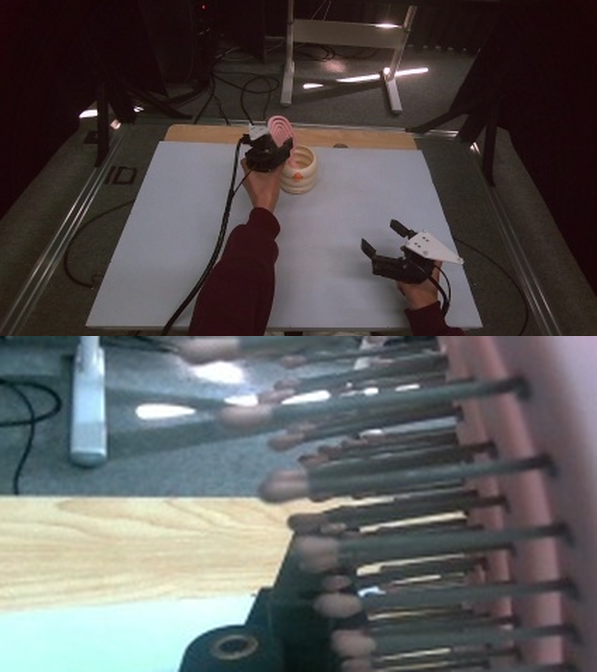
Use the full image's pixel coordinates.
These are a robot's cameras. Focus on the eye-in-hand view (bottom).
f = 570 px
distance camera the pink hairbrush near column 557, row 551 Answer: about 5.3 cm
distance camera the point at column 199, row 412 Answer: about 159.1 cm
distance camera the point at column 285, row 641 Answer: about 8.0 cm
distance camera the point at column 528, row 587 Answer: about 5.7 cm
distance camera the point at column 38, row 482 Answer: about 124.7 cm
